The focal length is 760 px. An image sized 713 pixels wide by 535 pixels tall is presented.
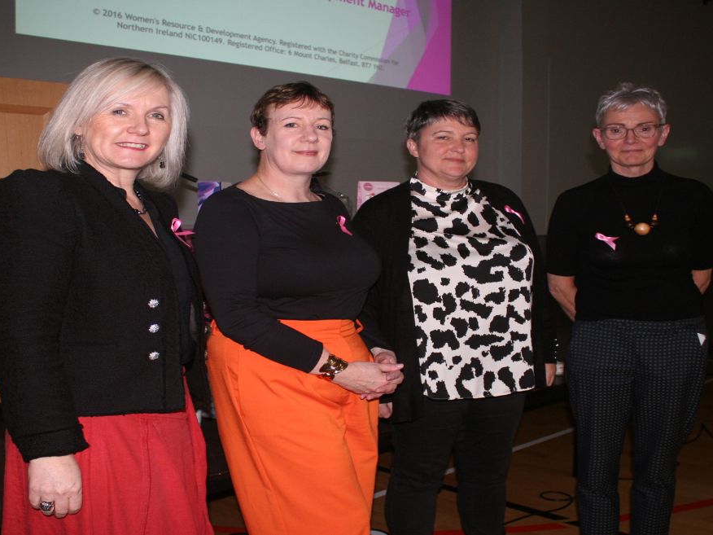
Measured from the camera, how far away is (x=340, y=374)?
1762 millimetres

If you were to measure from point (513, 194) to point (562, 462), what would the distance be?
206cm

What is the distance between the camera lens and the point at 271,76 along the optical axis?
16.2 ft

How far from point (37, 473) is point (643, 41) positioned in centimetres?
855

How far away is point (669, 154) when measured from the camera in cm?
914

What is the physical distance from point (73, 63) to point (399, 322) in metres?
2.86

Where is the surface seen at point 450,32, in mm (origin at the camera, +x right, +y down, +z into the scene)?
(750, -1876, 6052)

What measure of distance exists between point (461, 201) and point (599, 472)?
924 millimetres

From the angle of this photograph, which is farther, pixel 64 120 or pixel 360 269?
pixel 360 269

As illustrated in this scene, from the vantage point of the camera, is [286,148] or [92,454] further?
[286,148]

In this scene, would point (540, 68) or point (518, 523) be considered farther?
point (540, 68)

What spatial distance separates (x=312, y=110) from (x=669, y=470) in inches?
58.7

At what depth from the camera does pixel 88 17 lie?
3995 millimetres

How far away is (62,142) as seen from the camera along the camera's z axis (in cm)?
142

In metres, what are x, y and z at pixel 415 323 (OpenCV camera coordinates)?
(0.17, 0.16, 2.13)

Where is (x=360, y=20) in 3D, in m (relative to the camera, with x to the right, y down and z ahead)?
(0.03, -1.66, 5.11)

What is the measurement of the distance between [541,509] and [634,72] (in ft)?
20.9

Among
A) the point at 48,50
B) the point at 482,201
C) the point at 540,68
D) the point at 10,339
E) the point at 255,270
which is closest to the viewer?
the point at 10,339

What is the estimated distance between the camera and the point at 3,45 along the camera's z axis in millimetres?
3822

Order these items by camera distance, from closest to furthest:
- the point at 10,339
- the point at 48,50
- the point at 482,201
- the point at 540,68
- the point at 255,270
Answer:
the point at 10,339, the point at 255,270, the point at 482,201, the point at 48,50, the point at 540,68

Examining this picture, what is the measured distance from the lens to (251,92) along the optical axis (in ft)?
16.0

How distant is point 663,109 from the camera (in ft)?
7.58

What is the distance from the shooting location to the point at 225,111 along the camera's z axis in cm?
480
